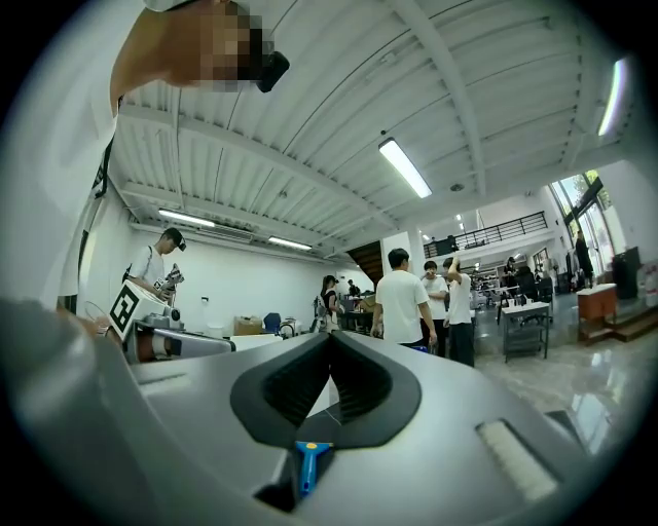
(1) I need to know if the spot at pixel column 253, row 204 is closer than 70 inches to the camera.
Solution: nope
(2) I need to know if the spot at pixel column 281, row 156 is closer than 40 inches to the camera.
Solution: nope
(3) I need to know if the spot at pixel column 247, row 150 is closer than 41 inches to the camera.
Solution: nope
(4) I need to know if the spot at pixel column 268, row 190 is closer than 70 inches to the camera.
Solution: nope
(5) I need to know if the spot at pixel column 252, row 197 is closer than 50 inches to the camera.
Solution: nope
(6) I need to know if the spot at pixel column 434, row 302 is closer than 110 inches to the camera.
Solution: yep
